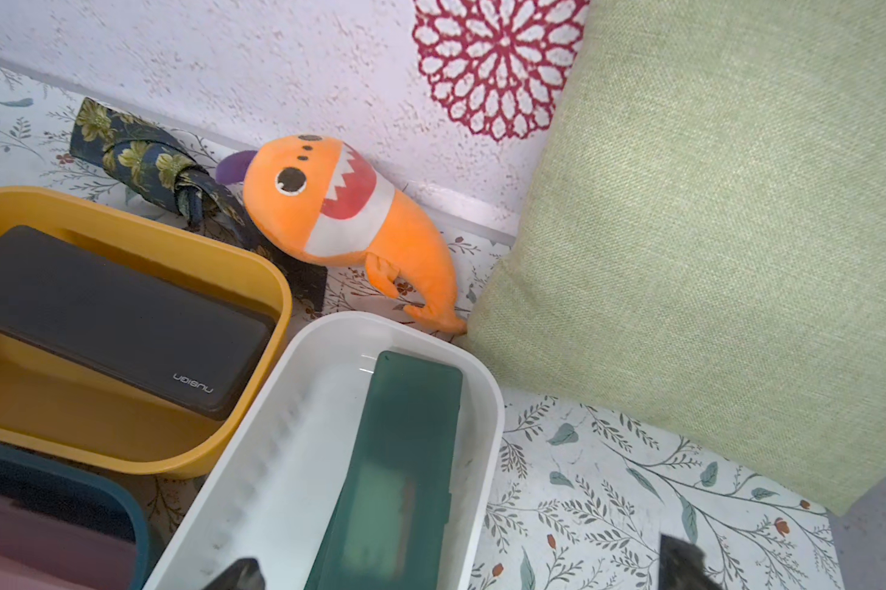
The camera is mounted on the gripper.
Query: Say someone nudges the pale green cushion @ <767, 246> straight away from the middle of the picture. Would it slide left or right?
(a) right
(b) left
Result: a
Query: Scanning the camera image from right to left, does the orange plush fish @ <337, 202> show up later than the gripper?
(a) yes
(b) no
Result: a
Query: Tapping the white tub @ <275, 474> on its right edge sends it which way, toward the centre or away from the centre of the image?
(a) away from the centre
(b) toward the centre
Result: a
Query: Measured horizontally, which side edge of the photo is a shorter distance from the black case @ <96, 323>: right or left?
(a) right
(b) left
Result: b
